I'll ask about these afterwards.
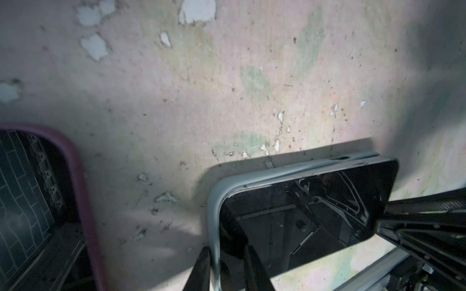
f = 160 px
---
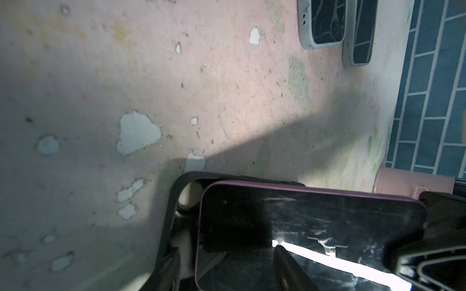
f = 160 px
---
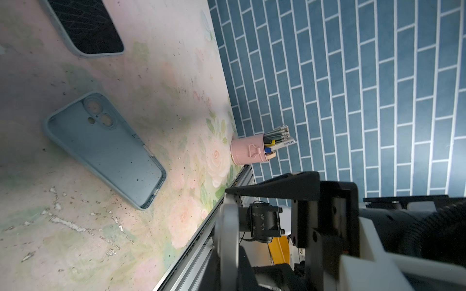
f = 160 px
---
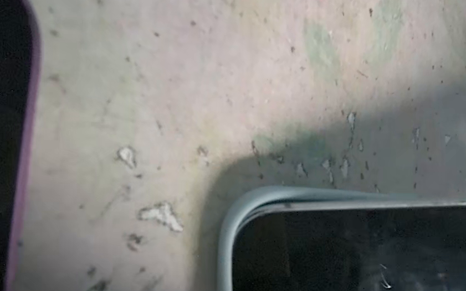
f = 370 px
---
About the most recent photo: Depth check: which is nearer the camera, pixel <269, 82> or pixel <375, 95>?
pixel <269, 82>
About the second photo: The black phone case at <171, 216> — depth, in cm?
9.0
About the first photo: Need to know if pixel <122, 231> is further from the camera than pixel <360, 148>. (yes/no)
no
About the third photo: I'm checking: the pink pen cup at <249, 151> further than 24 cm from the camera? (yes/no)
yes
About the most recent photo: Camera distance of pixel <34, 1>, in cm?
7.7
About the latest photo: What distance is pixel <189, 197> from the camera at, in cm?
9.0
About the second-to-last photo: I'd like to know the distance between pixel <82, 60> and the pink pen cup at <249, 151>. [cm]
43.8
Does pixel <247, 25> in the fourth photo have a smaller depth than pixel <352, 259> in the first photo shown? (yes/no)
yes
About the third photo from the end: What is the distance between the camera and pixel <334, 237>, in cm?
10.6
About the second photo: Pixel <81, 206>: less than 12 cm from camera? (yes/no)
yes
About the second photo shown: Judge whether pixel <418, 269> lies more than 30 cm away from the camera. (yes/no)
no
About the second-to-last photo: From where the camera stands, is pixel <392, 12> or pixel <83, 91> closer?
pixel <83, 91>
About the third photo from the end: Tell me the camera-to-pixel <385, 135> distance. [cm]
40.3
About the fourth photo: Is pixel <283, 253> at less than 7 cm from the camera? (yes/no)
no
